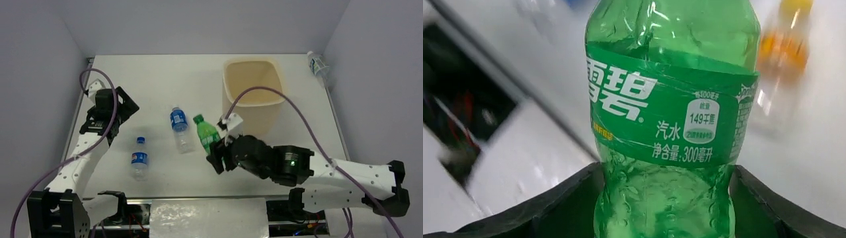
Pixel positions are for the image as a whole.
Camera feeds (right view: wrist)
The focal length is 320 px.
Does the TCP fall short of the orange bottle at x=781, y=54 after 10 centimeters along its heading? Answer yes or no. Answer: Yes
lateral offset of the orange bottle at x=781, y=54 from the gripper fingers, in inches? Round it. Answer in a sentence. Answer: Measured left/right from the fingertips, the orange bottle at x=781, y=54 sits 5 inches right.
